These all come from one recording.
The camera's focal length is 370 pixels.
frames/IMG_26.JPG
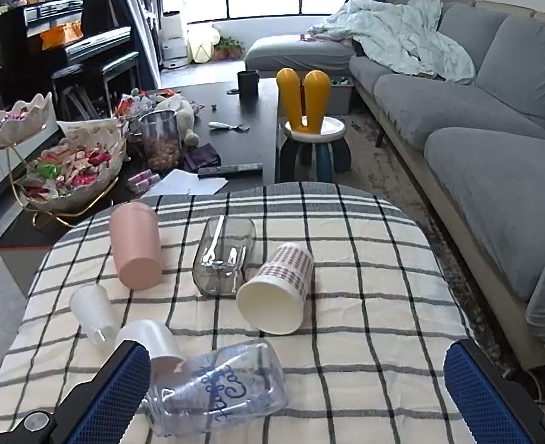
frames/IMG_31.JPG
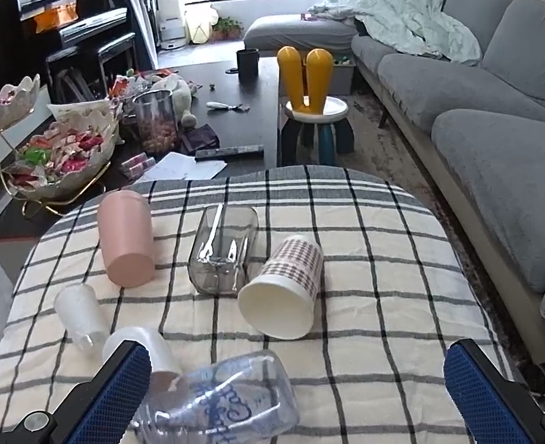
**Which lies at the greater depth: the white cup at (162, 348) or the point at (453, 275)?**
the point at (453, 275)

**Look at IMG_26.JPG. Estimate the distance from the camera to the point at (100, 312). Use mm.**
373 mm

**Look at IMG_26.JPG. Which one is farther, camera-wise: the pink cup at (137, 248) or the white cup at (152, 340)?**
the pink cup

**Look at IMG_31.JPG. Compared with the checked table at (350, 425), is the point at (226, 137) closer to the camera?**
no

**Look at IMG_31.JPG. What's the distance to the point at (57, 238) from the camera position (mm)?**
492 mm

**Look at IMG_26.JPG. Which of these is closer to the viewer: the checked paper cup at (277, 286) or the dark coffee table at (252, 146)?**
the checked paper cup

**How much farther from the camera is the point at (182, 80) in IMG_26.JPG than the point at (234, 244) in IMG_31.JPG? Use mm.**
3190 mm

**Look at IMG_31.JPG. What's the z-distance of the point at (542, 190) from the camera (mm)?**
649 mm

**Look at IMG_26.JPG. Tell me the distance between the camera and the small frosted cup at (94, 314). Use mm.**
369 mm

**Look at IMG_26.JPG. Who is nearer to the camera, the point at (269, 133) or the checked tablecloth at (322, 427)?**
the checked tablecloth at (322, 427)

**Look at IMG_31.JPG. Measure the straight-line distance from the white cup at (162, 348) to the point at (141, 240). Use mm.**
148 mm

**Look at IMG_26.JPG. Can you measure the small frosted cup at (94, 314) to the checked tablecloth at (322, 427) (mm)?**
270 mm

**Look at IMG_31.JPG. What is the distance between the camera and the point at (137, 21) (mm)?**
2800 mm

